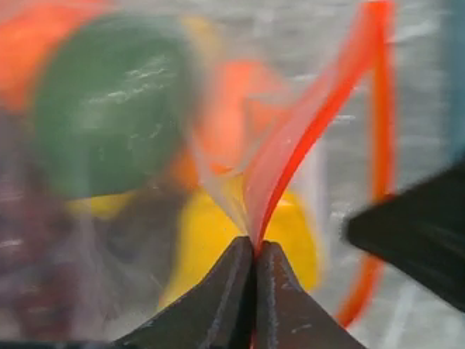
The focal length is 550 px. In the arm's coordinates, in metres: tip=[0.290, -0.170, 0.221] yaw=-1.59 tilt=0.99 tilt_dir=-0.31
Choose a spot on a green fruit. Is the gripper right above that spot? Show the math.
Green fruit: pixel (115, 92)
Spot straight below the gripper: (136, 228)
Offset right in the image ≈ -0.025 m
Offset up in the image ≈ 0.065 m
Image right, in the arm's axes = (cos(yaw), sin(yaw)) = (cos(-1.59), sin(-1.59)) = (-0.019, -1.000)
Image up, in the arm's axes = (-sin(yaw), cos(yaw)) = (1.000, -0.019)
Move = offset right · image right + offset up · image up = -0.025 · (-0.019, -1.000) + 0.065 · (1.000, -0.019) = (0.065, 0.024) m
Target = tip + move = (0.290, -0.170) + (0.065, 0.024) = (0.355, -0.146) m
Distance to move = √(0.065² + 0.024²) = 0.069 m
Lined up (within 0.02 m)? 0.069 ≥ 0.02, so no
